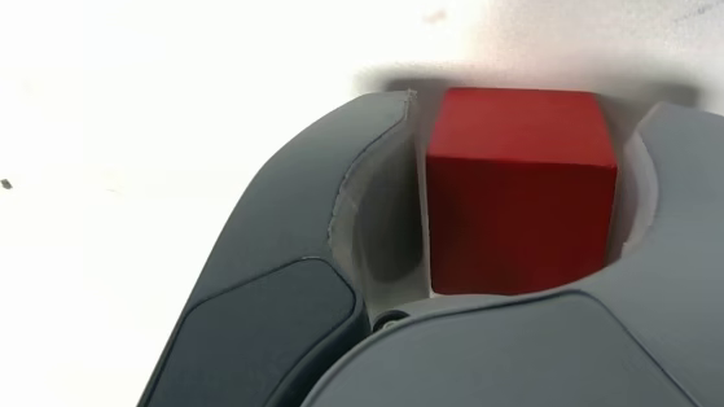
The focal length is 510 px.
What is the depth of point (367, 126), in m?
0.108
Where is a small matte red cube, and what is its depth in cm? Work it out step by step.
Pixel: (520, 161)
Edges: (428, 191), (613, 191)
Size in the image = 613 - 428 = 185 px
Physical size ≈ 3.9 cm
Distance = focal length * physical size / size in the image = 510 * 3.9 / 185 = 10.8 cm
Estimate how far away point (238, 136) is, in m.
0.165
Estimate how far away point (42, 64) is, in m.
0.167
